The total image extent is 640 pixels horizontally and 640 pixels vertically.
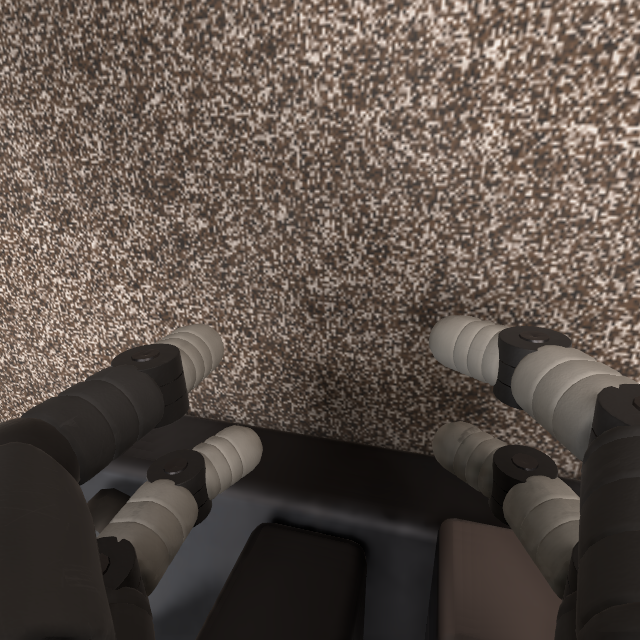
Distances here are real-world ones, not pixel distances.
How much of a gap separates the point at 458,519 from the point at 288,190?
14.7 centimetres

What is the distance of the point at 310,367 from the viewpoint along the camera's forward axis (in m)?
0.211

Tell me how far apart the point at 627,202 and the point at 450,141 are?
67mm

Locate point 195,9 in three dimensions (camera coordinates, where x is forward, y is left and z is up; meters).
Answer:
(0.170, 0.050, 0.125)

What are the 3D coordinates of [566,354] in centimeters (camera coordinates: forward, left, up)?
(9.2, -5.3, -0.7)

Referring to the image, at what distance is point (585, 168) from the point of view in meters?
0.153

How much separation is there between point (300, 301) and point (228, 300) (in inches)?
1.49

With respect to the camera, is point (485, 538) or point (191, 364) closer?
point (191, 364)

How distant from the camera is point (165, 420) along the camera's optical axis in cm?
10.4

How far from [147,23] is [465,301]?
17.8cm

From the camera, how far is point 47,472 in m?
0.065

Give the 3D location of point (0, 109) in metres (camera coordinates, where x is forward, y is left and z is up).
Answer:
(0.210, 0.159, 0.104)

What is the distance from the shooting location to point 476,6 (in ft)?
0.478

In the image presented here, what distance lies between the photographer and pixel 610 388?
78 mm

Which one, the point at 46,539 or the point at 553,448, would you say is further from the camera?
the point at 553,448

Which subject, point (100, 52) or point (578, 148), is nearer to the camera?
point (578, 148)

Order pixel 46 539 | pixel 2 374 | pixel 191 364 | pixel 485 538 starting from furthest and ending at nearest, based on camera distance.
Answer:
pixel 2 374 > pixel 485 538 > pixel 191 364 > pixel 46 539

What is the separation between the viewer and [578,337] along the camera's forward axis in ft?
0.566

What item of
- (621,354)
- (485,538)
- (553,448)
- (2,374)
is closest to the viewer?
(485,538)

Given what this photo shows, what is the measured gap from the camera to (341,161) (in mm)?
175

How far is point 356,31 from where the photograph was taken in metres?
0.158

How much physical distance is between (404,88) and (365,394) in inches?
5.25
